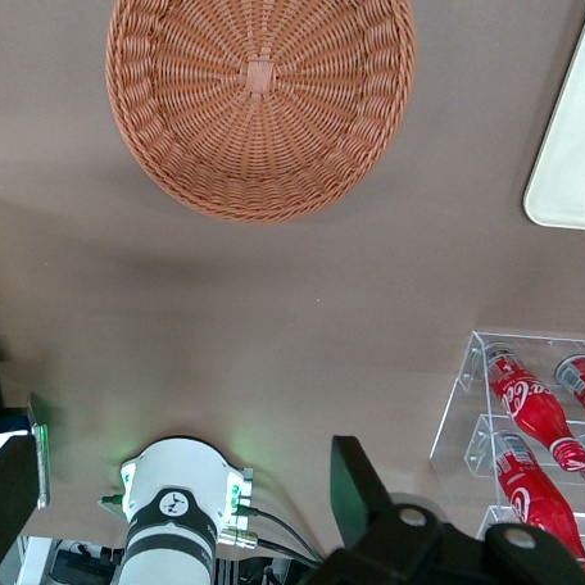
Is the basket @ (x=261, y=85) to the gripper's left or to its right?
Right.

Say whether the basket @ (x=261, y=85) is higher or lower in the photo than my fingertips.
Higher.

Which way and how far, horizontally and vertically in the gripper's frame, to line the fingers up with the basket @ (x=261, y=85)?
Right: 2.0 in; up: 7.7 in.

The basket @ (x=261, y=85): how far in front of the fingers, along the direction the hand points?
About 15.3 in.

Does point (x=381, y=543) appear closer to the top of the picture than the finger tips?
No.

